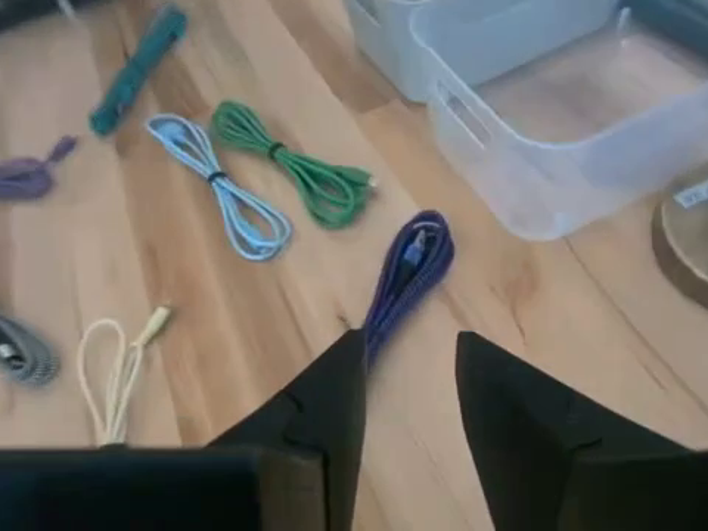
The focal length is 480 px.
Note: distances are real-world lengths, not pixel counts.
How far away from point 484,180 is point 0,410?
0.306m

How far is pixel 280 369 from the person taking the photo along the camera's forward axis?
259mm

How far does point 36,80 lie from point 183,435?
0.413 meters

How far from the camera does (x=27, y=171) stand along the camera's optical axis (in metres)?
0.378

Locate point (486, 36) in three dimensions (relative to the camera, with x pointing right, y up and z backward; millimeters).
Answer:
(86, 149, -309)

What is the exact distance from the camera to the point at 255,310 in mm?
282

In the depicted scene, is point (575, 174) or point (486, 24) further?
point (486, 24)

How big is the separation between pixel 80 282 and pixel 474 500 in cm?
27.4

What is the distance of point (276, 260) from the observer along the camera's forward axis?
0.300 metres

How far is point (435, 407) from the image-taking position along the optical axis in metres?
0.232

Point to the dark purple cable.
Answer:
(409, 276)

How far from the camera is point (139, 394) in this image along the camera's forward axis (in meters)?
0.267

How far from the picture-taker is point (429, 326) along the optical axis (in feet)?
0.840

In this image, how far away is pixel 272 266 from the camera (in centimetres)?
29.8

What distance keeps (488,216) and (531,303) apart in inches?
2.45

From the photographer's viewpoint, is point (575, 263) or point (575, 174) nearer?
point (575, 174)

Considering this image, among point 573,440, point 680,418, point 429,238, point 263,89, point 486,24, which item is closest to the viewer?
point 573,440

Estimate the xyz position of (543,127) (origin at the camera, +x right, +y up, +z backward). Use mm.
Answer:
(125, 91, -314)
